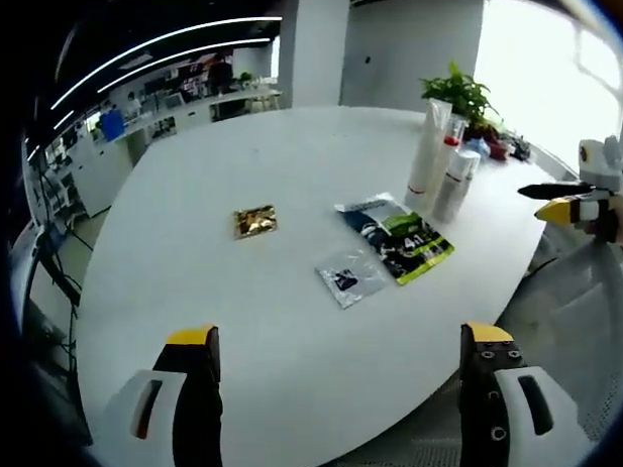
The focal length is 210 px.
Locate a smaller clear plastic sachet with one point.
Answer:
(350, 276)

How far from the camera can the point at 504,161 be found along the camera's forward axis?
2.187 feet

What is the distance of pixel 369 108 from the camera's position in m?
1.11

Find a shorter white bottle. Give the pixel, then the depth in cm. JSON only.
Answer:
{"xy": [454, 186], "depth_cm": 26.2}

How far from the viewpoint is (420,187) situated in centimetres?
30.7

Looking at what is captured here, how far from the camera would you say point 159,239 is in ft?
0.93

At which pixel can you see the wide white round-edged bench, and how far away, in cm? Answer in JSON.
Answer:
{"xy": [293, 191], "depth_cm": 37.0}

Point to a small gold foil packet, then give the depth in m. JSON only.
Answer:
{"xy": [254, 222], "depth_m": 0.309}

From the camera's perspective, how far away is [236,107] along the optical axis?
2.73m

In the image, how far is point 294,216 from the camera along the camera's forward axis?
1.043 ft

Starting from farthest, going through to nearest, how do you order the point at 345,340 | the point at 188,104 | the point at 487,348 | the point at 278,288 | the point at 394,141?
the point at 188,104 → the point at 394,141 → the point at 278,288 → the point at 345,340 → the point at 487,348

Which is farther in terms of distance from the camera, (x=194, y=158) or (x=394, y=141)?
(x=394, y=141)

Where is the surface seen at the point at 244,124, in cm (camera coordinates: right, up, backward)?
(-28.6, 44.8, -77.4)

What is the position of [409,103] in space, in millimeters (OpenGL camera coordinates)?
(1194, 1677, -2137)

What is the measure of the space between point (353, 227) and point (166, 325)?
0.903ft

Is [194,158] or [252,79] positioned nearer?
[194,158]

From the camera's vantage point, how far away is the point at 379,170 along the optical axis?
17.16 inches

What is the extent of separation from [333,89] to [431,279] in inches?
117.45

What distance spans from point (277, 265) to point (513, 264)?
37.3 centimetres

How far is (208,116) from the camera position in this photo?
1792mm

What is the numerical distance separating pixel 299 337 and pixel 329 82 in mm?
3007
